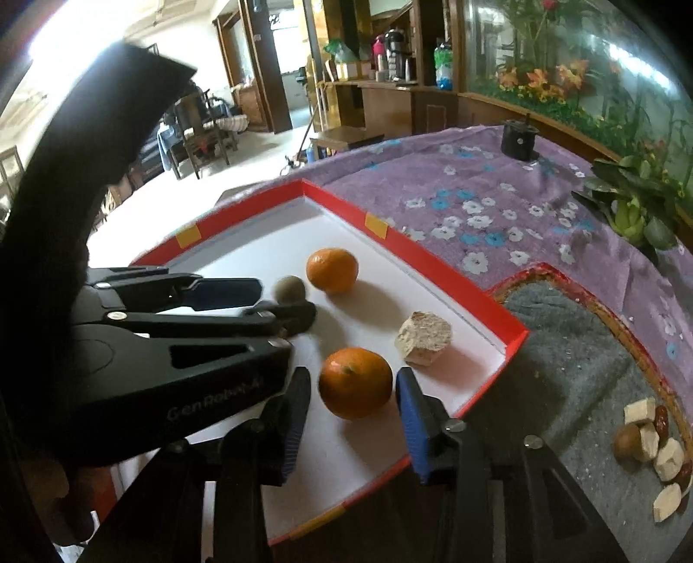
| the pale rough chunk_width | 3.1 cm |
| sensor-to-pale rough chunk distance | 13.5 cm |
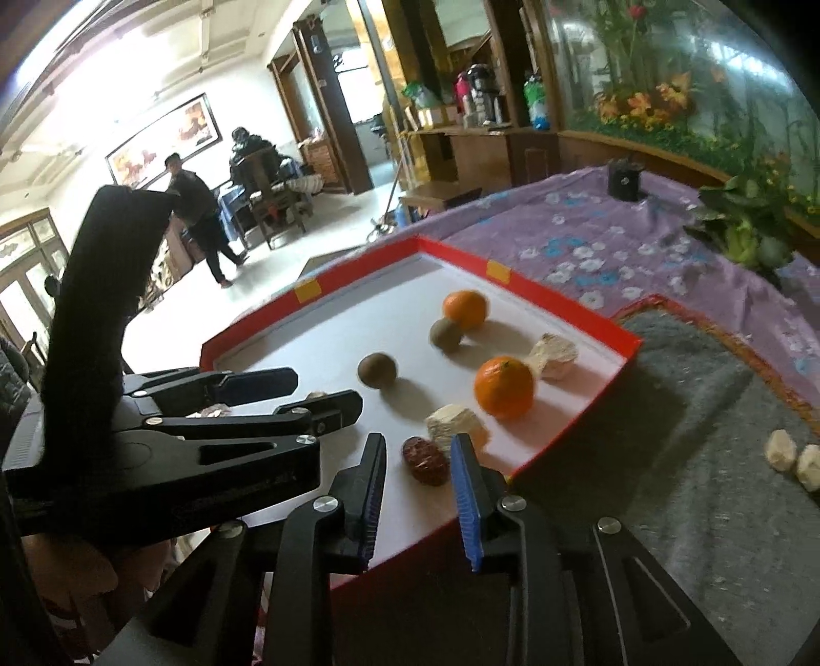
| sensor-to-pale chunk distance | 14.4 cm |
